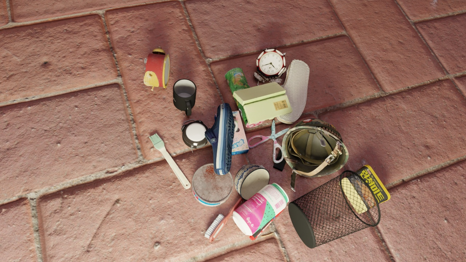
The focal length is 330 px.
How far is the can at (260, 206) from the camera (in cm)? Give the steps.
Edges: (239, 228), (282, 188)
True size across the view ≈ 18.0 cm
Size in the image = √((282 − 239)² + (228 − 188)²) = 59 px
Depth = focal length × true size / size in the image = 330 × 18.0 / 59 = 100.7 cm
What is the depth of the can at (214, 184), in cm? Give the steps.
Edges: (212, 163), (212, 206)
True size across the view ≈ 13.6 cm
Size in the image = 206 − 163 = 43 px
Depth = focal length × true size / size in the image = 330 × 13.6 / 43 = 104.4 cm
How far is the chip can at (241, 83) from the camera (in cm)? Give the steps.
Edges: (232, 68), (255, 126)
True size across the view ≈ 22.4 cm
Size in the image = √((255 − 232)² + (126 − 68)²) = 62 px
Depth = focal length × true size / size in the image = 330 × 22.4 / 62 = 119.2 cm
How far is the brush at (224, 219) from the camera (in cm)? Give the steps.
Edges: (241, 197), (208, 239)
True size across the view ≈ 16.3 cm
Size in the image = √((241 − 208)² + (239 − 197)²) = 53 px
Depth = focal length × true size / size in the image = 330 × 16.3 / 53 = 101.5 cm
